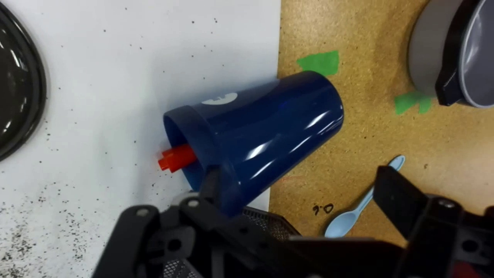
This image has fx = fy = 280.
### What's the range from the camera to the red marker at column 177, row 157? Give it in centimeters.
roughly 19.9cm

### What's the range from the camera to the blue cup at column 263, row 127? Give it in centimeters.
roughly 17.8cm

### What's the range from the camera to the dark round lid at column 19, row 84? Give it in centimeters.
roughly 16.6cm

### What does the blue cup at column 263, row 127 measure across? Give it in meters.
roughly 0.068m

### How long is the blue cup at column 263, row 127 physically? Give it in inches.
roughly 5.0in

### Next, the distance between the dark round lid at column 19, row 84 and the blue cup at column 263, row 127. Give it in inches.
roughly 5.7in

